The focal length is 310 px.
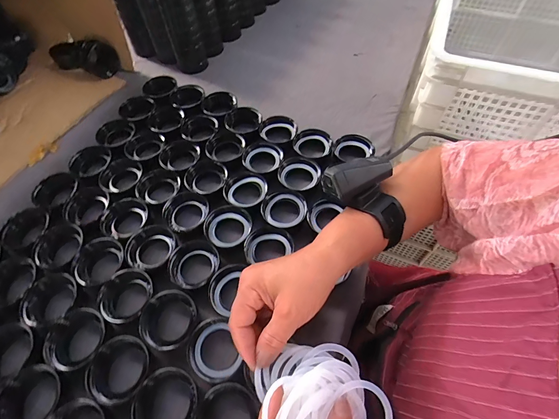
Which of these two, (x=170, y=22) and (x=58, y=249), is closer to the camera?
(x=58, y=249)

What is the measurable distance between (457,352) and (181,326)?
1.013 ft

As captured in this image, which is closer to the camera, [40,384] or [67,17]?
[40,384]

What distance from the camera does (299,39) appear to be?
74.2 cm

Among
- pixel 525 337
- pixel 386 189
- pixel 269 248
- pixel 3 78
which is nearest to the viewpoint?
pixel 525 337

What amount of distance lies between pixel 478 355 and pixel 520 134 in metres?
0.51

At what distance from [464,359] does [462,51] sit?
953 millimetres

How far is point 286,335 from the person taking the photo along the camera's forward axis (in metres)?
0.26

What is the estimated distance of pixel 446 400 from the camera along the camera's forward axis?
251 millimetres

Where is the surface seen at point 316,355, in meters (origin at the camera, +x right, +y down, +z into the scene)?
(0.032, 0.128, 0.271)

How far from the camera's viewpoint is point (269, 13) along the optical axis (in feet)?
2.72

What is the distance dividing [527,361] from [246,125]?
523 millimetres

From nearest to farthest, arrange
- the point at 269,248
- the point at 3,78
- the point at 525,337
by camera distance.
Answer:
the point at 525,337
the point at 269,248
the point at 3,78

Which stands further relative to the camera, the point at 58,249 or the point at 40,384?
the point at 58,249

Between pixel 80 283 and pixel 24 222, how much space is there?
0.16 meters

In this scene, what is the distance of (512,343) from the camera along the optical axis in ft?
0.73

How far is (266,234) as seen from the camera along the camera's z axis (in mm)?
440

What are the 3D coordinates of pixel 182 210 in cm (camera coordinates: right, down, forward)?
(-15.2, 0.1, 48.7)

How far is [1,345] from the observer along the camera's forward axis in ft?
1.22

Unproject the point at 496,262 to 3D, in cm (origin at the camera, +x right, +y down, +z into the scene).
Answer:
(19.5, 4.7, 27.5)

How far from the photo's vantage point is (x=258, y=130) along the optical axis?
0.56 meters

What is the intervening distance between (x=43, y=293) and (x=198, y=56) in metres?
0.55

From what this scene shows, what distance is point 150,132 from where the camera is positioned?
1.845 ft
